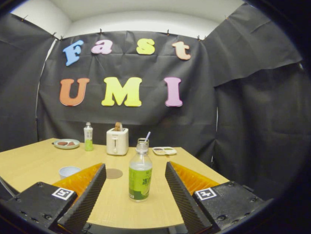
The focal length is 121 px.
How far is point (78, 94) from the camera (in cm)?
100.3
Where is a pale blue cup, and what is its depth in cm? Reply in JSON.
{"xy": [68, 171], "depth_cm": 28.5}
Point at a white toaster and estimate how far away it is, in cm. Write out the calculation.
Position in the image: (117, 141)
Endpoints: (106, 141), (128, 141)
Span in pixels = 128 − 106 = 22 px
Actual span ≈ 13.3 cm
Distance from the camera = focal length × actual span / span in pixels = 121 × 13.3 / 22 = 73.2 cm
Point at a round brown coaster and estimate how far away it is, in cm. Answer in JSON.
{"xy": [114, 173], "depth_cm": 45.1}
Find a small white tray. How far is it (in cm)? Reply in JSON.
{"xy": [165, 150], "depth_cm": 77.5}
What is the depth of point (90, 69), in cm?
102.0
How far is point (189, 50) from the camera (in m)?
1.04
